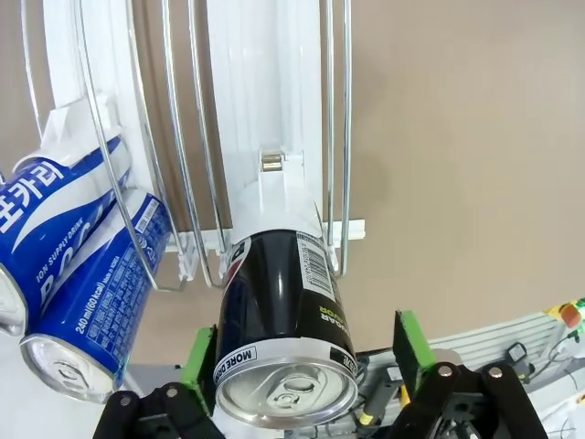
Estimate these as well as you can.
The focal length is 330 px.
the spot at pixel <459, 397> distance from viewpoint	8.7 cm
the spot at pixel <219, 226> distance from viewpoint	23.2 cm
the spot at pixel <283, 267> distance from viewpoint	13.3 cm
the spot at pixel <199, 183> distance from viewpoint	21.8 cm
